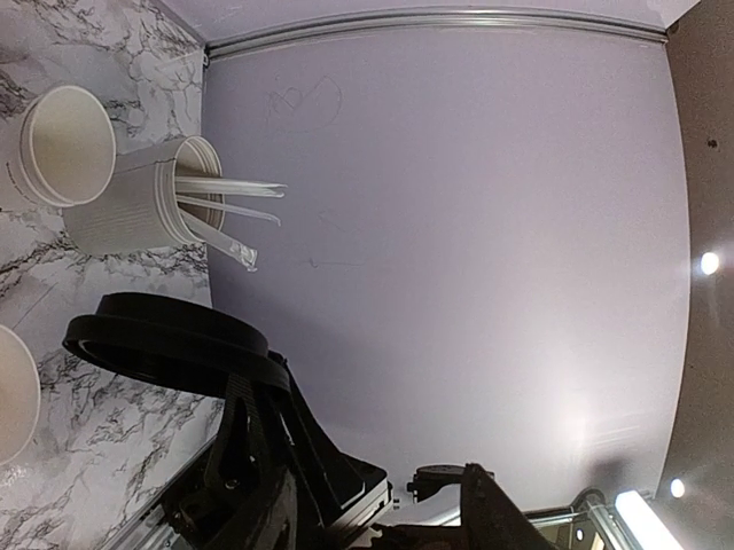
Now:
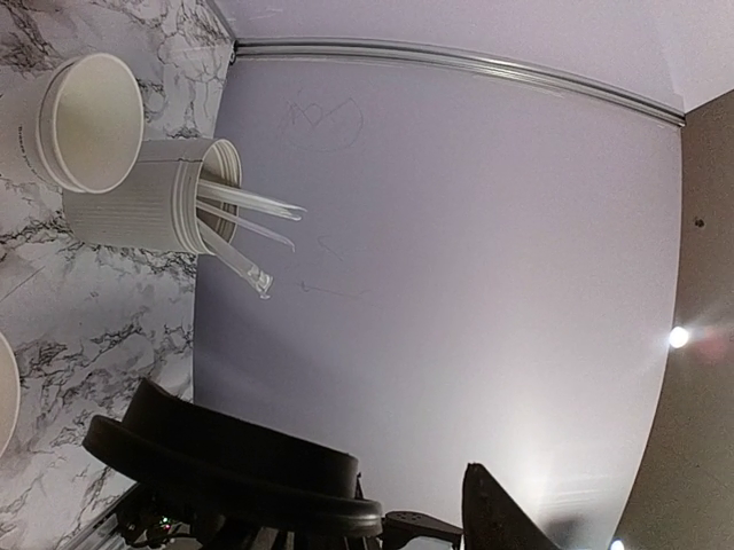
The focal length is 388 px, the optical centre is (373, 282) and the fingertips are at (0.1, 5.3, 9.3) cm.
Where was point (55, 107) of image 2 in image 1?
[30, 139]
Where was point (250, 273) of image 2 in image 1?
[233, 249]
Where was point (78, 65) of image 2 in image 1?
[44, 100]
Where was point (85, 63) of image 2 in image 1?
[50, 97]
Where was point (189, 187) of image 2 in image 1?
[168, 184]
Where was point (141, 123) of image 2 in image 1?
[113, 137]
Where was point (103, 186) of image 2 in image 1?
[88, 197]
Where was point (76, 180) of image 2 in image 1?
[63, 197]
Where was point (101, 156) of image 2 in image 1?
[82, 173]
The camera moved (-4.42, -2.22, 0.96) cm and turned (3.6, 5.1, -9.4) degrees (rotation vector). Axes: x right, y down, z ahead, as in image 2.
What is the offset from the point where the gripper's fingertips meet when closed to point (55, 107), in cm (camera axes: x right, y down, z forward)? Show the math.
In image 1: (30, 139)
Lens distortion: too large to triangulate
Depth by eye ≈ 14.2 cm
Right of the camera ≈ -16.8 cm
Down from the camera ≈ -9.3 cm
From the fingertips = (right, down, depth) − fingertips = (-16.8, -9.3, 14.2) − (0.1, 5.3, 9.3) = (-16.9, -14.6, 4.9) cm
If I closed now, would that point be between the fingertips? no
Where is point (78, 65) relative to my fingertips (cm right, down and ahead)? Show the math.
In image 1: (44, 100)
Lens distortion: too large to triangulate
Depth by eye ≈ 14.9 cm
Right of the camera ≈ -16.5 cm
Down from the camera ≈ -12.1 cm
From the fingertips = (right, down, depth) − fingertips = (-16.5, -12.1, 14.9) − (0.1, 5.3, 9.3) = (-16.6, -17.4, 5.6) cm
If I closed now, would that point be between the fingertips? no
